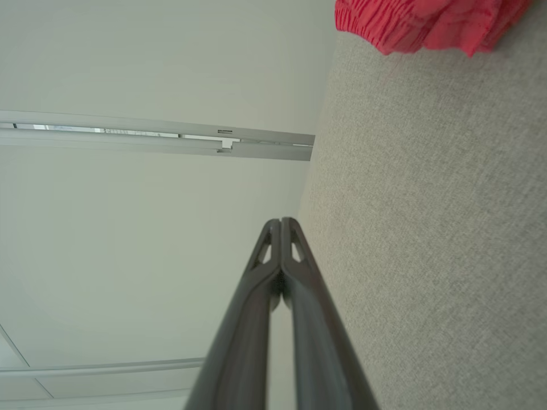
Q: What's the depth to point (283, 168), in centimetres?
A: The depth is 73.8 centimetres.
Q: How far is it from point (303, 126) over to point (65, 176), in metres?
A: Just about 0.587 metres.
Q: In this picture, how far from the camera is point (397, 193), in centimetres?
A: Somewhere near 20.2 centimetres.
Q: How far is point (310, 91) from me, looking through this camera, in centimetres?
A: It's 64.2 centimetres away.
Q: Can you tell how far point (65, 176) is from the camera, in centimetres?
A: 66.0 centimetres.
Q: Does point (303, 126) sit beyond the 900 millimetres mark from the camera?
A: Nope.
